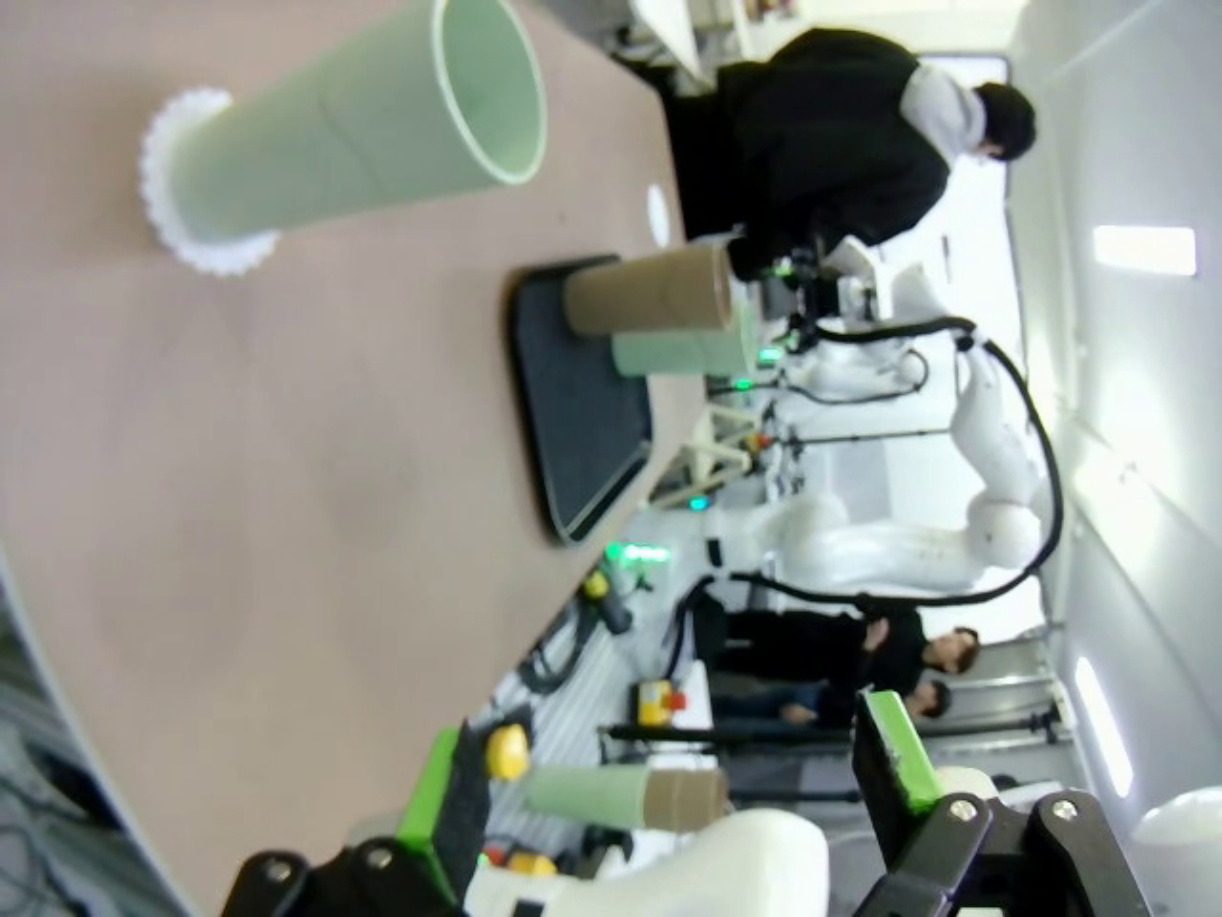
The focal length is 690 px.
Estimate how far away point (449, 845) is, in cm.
10.3
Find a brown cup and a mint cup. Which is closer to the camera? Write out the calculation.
Brown cup: at (669, 291), depth ≈ 55.9 cm
Mint cup: at (426, 109), depth ≈ 20.0 cm
Depths: 20.0 < 55.9
Closer: mint cup
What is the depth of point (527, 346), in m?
0.587
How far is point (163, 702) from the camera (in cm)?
26.2
